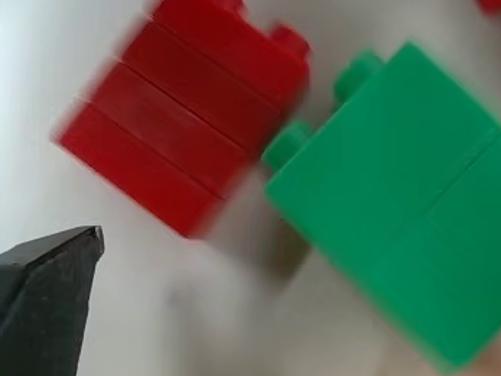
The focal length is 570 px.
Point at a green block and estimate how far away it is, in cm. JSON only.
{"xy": [445, 220], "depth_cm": 8.1}
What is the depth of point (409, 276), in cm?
8.1
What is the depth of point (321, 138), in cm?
8.5
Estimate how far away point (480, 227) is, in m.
0.08
